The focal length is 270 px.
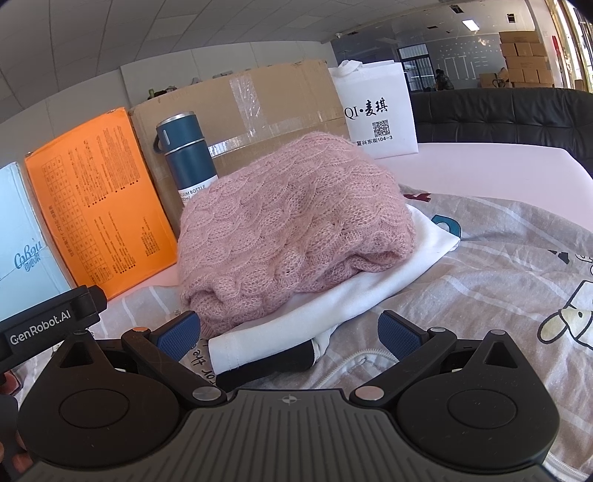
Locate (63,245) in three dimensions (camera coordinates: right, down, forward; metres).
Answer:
(-0.356, -0.003, 0.335)

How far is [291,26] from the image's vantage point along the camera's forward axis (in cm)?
361.9

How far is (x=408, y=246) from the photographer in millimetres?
178

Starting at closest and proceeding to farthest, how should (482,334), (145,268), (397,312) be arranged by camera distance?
(482,334), (397,312), (145,268)

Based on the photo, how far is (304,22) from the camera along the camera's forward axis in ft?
11.574

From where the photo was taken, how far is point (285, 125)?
489 millimetres

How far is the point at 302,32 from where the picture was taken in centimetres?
401.5

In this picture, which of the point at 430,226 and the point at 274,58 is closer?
the point at 430,226

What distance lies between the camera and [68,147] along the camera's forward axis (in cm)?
31.0

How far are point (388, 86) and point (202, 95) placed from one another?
44.2 cm

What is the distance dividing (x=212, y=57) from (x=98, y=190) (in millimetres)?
4498

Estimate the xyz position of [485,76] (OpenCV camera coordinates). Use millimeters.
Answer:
(4526, -3886, 4171)

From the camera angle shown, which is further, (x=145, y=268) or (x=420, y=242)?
(x=145, y=268)

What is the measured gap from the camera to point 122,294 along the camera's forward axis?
403 mm

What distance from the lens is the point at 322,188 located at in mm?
196

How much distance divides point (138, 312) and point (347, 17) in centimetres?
536.3

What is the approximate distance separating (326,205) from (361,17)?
17.933ft

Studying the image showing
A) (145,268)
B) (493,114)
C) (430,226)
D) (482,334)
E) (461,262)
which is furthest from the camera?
(493,114)

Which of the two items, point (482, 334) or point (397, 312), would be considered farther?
point (397, 312)

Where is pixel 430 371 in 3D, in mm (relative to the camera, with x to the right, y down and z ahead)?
(41, 35, 65)

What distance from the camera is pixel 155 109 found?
37.6 centimetres

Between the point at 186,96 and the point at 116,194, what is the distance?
0.644 feet

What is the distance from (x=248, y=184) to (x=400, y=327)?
0.181 m
